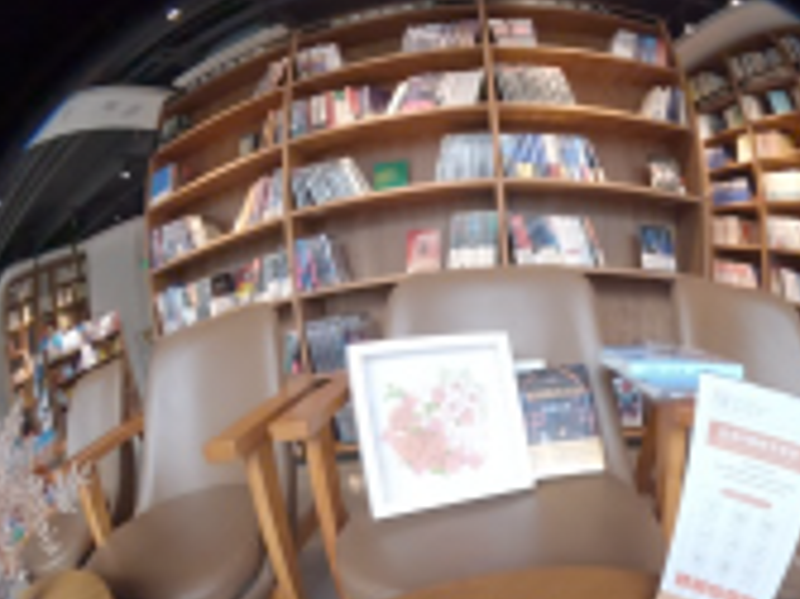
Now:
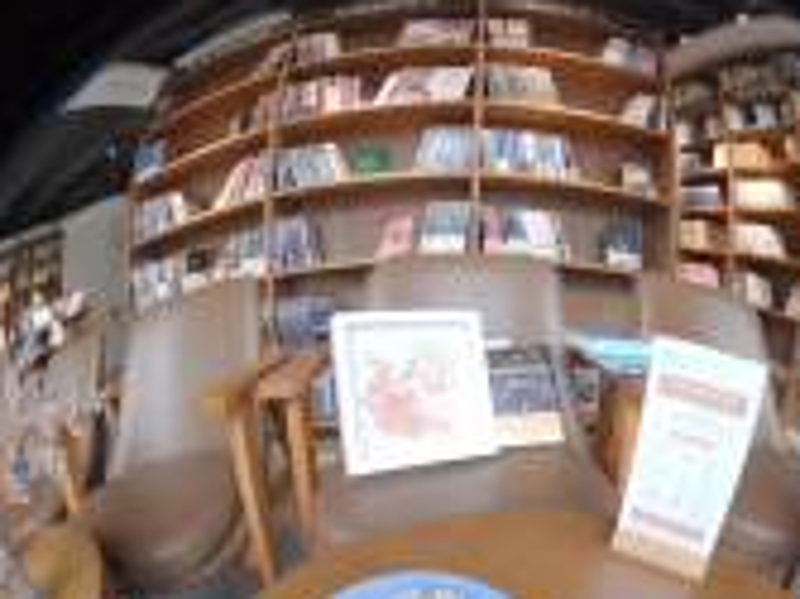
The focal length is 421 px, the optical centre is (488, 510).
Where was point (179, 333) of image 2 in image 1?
[198, 365]
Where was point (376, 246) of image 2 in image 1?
[404, 262]
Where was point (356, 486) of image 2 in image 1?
[382, 529]
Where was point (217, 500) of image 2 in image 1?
[241, 543]
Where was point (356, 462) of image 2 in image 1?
[381, 503]
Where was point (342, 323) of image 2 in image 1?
[359, 354]
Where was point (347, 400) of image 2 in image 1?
[368, 436]
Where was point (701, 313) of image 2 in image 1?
[744, 320]
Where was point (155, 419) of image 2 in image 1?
[179, 453]
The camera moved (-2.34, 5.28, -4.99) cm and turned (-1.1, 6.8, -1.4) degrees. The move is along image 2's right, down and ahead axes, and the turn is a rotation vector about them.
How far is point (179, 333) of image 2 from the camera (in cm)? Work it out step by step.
In image 1: (198, 365)
Lens distortion: too large to triangulate
Estimated depth: about 74.7 cm
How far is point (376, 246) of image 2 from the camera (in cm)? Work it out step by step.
In image 1: (404, 262)
Lens distortion: too large to triangulate
Estimated depth: about 163.5 cm
